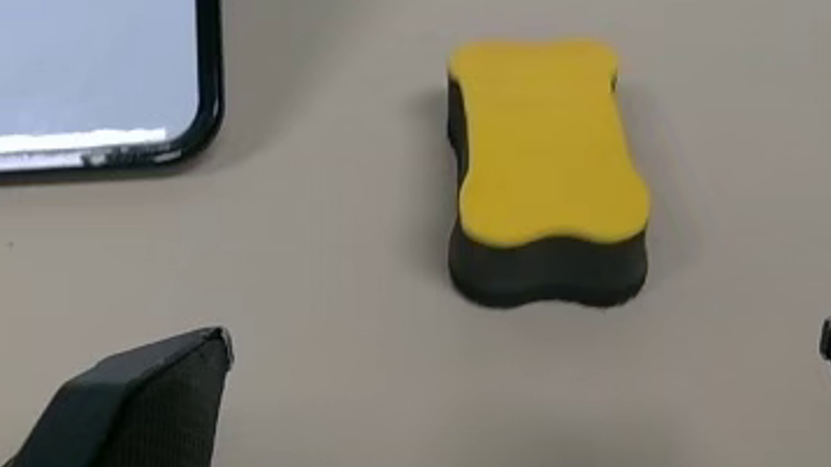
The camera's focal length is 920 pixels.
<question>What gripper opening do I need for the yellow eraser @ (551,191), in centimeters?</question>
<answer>3.6 centimeters</answer>
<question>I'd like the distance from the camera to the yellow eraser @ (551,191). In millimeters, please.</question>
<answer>181 millimeters</answer>
